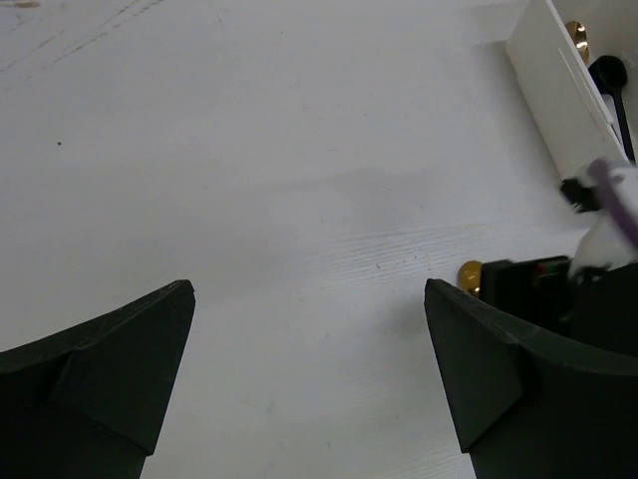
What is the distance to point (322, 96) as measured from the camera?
1.573ft

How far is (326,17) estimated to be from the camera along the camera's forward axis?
0.52 metres

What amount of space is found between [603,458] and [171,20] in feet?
1.94

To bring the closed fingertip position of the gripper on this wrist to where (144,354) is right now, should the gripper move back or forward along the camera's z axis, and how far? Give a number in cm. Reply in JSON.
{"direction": "back", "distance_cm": 3.9}

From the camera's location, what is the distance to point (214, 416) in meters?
0.36

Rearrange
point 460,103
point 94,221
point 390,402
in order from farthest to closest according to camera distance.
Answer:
point 460,103
point 94,221
point 390,402

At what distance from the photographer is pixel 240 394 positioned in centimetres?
37.1

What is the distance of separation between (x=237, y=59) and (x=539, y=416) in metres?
0.51

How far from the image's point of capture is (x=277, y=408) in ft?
1.22

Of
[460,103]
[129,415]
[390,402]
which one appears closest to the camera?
[129,415]

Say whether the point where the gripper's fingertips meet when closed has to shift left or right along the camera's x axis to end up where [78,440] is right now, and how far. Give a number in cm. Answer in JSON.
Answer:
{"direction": "left", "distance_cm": 4.5}

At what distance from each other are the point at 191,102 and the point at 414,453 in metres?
0.45

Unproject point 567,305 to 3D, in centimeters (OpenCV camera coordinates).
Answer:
(14.4, 3.6, 22.6)

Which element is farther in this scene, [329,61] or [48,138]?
[329,61]

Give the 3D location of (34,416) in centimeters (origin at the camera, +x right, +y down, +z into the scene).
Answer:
(-5.1, 3.1, 6.9)

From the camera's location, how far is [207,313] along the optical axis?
1.283ft

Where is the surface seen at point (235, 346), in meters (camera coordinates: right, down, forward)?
(-0.085, 0.100, 0.384)

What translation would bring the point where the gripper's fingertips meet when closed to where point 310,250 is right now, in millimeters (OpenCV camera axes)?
(-6, -10, 270)

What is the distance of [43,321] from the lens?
1.234ft

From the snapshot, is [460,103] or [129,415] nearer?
[129,415]

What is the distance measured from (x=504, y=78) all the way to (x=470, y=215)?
20.9 centimetres

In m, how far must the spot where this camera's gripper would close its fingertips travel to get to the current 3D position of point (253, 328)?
0.26

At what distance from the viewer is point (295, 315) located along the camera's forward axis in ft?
1.30

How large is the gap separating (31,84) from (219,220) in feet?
0.93

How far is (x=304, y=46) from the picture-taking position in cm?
50.0

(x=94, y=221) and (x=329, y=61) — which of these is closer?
(x=94, y=221)
